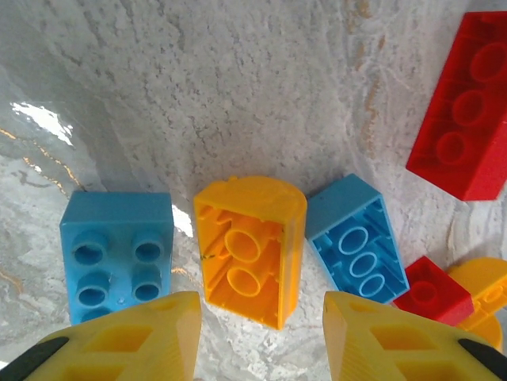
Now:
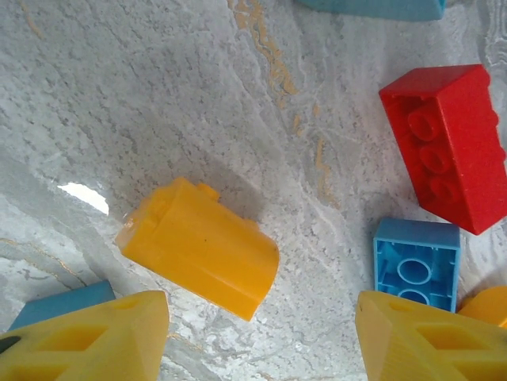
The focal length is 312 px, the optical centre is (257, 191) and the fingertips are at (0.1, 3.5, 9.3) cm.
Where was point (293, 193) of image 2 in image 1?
[336, 133]
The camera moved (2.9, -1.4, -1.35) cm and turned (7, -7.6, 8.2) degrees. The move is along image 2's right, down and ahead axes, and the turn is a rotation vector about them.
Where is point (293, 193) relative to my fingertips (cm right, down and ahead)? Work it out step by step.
Same point in image 1: (336, 133)
Lens distortion: small
With the camera's turn undone = (336, 133) rotated by (-7, 7.6, -8.2) degrees = (373, 156)
Disparity in x = 373 - 293 = 80 px
Pixels from centre = 373 - 257 = 116 px
Depth = (focal length × move right - pixels from centre × move ahead) / disparity = (312 × 2.9 - 116 × (-1.35)) / 80 = (904.8 - (-156.6)) / 80 = 1061.4 / 80 = 13.3 cm
Right of the camera = (x - centre x) × depth / focal length = (293 - 257) × 13.3 / 312 = 1.5 cm
Down from the camera = (y - centre y) × depth / focal length = (193 - 191) × 13.3 / 312 = 0.1 cm
From the fingertips = (right, down, depth) - fingertips = (1.5, 0.1, 13.3) - (0.1, 3.5, 9.3) = (1.4, -3.4, 4.0) cm
Between the fingers? no
